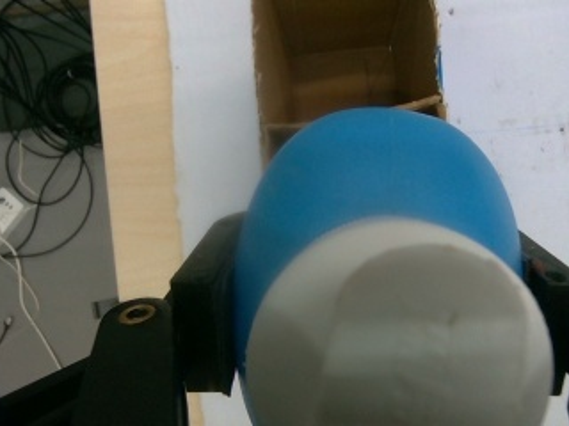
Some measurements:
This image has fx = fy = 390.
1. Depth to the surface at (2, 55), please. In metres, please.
1.134
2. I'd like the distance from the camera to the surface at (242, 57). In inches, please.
15.3
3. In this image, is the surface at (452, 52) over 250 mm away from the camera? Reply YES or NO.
YES
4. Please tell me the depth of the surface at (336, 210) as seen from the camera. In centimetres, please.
6.8
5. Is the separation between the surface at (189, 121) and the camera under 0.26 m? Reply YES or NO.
NO
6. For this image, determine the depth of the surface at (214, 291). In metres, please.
0.074
